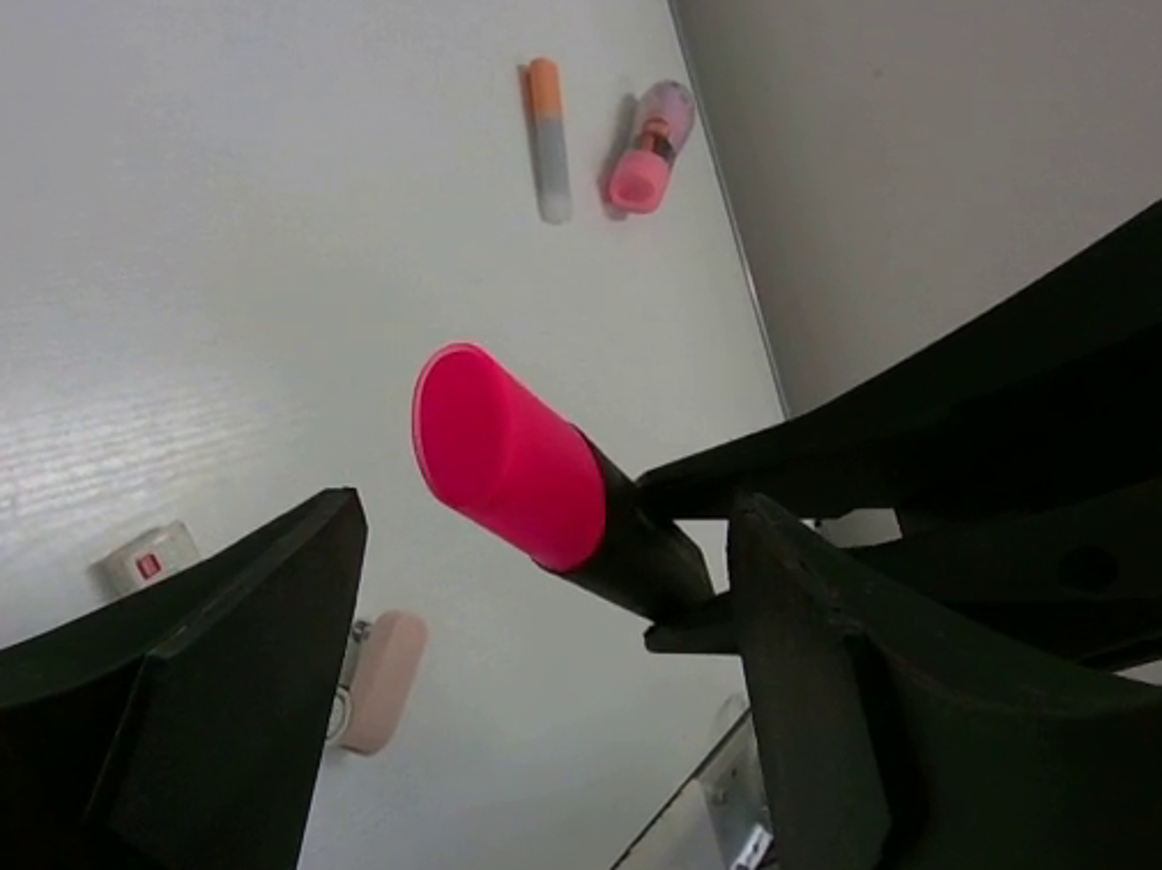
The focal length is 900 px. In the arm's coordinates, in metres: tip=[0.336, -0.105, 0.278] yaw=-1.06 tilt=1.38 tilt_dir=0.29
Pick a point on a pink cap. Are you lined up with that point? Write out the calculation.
Pink cap: at (505, 463)
Where the gripper would land if it went straight down: (536, 509)
Error right in the image ≈ -0.021 m
Error up in the image ≈ 0.000 m
Image right, in the arm's axes = (cos(yaw), sin(yaw)) = (cos(-1.06), sin(-1.06)) = (0.489, -0.872)
Image up, in the arm's axes = (-sin(yaw), cos(yaw)) = (0.872, 0.489)
Move = error right × image right + error up × image up = -0.021 × (0.489, -0.872) + 0.000 × (0.872, 0.489) = (-0.010, 0.018) m
Target = tip + move = (0.336, -0.105) + (-0.010, 0.018) = (0.326, -0.087) m
Length of the move = √((-0.010)² + 0.018²) = 0.021 m
Lined up (within 0.02 m)? 0.021 ≥ 0.02, so no
